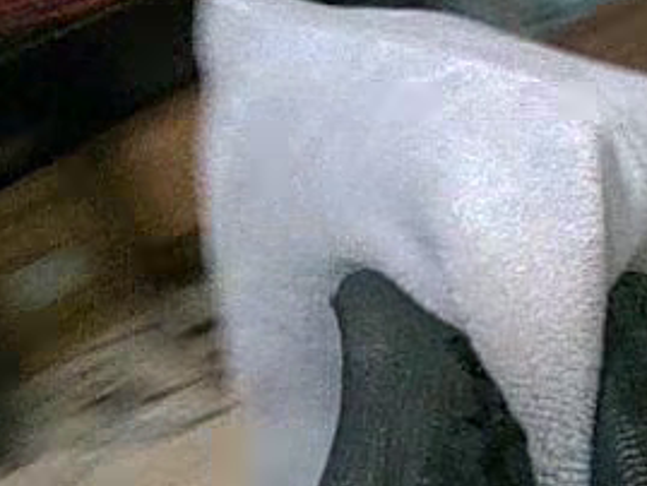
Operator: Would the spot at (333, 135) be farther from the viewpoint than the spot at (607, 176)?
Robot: Yes.
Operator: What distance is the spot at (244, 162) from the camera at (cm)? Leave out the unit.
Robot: 12.2
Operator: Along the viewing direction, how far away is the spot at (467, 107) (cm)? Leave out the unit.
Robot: 8.5
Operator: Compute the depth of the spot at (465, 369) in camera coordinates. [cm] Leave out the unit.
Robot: 7.0
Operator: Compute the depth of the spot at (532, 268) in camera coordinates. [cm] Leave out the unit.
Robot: 7.1
